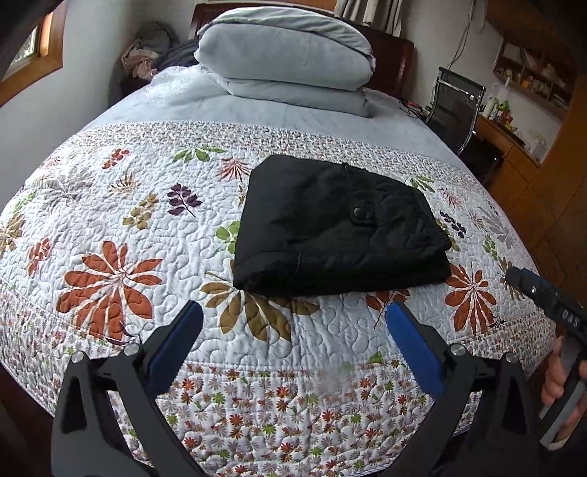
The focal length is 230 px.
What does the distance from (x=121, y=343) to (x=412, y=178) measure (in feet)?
2.438

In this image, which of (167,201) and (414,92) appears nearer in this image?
(167,201)

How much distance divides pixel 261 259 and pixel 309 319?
0.312ft

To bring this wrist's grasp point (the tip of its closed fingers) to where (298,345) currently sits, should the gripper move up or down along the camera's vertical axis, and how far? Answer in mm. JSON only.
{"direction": "down", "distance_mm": 82}

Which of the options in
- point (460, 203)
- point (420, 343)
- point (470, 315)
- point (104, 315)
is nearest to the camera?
point (420, 343)

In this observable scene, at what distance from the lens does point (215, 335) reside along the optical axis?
229mm

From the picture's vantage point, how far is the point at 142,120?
570 mm

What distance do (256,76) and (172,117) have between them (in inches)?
14.66

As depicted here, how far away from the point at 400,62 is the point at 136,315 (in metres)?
2.316

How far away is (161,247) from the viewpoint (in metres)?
0.298

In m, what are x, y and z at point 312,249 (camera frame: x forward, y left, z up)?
(0.254, -0.022, -0.008)

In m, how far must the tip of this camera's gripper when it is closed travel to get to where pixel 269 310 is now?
0.141

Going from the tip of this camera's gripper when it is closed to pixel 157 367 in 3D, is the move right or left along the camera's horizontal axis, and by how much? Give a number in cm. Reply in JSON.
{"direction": "left", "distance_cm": 5.2}

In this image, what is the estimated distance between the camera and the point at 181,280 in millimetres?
275

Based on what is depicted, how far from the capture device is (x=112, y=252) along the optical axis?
0.876 ft

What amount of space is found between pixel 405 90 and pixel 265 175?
7.076ft

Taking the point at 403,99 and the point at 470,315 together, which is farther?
the point at 403,99

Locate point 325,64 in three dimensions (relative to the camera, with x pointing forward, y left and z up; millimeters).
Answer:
(678, -125, 696)

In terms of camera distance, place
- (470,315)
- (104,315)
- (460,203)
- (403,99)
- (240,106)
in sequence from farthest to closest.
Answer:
1. (403,99)
2. (240,106)
3. (460,203)
4. (470,315)
5. (104,315)

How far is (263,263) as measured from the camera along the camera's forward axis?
0.784 feet

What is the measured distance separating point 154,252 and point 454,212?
0.686m

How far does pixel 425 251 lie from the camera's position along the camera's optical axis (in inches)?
11.14

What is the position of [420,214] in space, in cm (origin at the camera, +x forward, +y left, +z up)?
(33.1, -21.0, 4.7)

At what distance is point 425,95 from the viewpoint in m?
1.635

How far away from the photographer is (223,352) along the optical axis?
0.715 ft

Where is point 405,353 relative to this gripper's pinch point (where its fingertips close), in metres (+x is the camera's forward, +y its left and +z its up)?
(-0.040, -0.055, -0.019)

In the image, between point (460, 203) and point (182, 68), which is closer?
point (460, 203)
